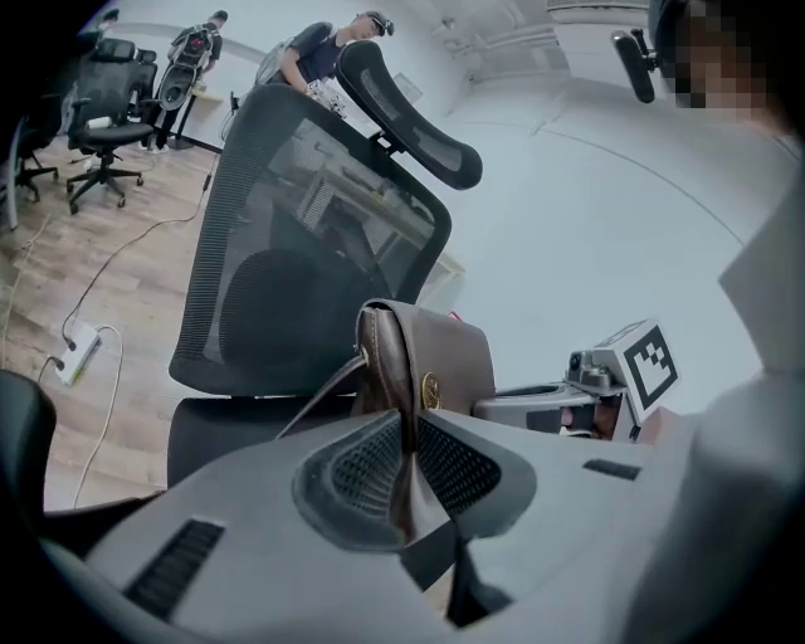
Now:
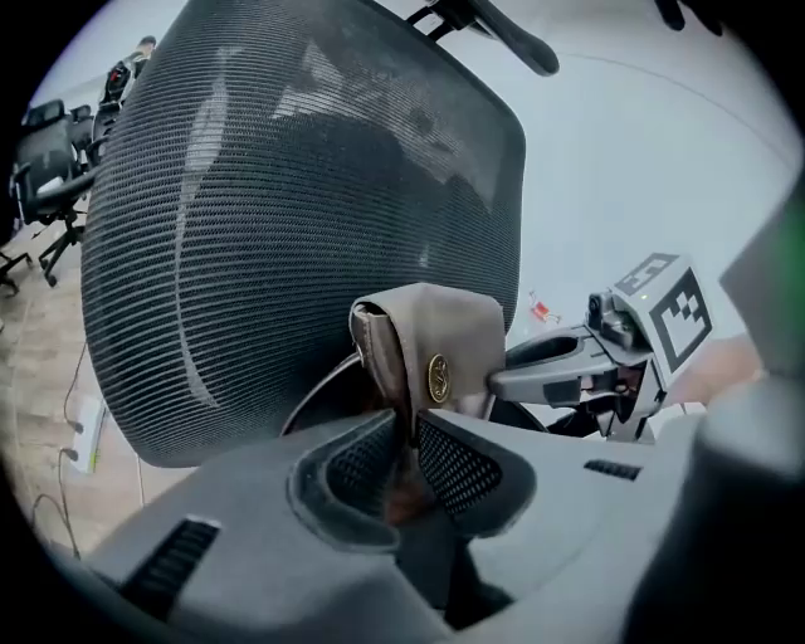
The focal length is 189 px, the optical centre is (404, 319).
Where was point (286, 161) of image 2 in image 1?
[264, 272]
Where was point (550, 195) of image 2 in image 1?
[507, 266]
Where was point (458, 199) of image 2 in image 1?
[352, 286]
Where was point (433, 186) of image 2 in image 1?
[334, 280]
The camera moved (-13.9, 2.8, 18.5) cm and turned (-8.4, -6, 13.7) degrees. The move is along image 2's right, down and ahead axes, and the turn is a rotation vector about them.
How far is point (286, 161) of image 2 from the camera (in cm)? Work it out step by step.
Same point in image 1: (264, 272)
Lens distortion: too large to triangulate
Estimated depth ~ 7.8 cm
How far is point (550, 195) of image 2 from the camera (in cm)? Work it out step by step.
Same point in image 1: (507, 266)
Lens distortion: too large to triangulate
Estimated depth ~ 73.7 cm
